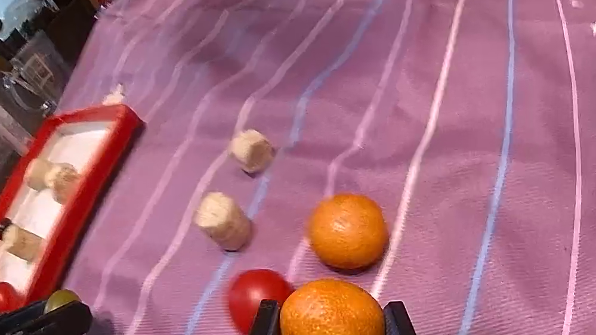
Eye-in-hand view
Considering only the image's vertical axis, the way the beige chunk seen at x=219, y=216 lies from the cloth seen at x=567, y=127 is down.
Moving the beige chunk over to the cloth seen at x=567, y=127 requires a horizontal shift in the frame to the right.
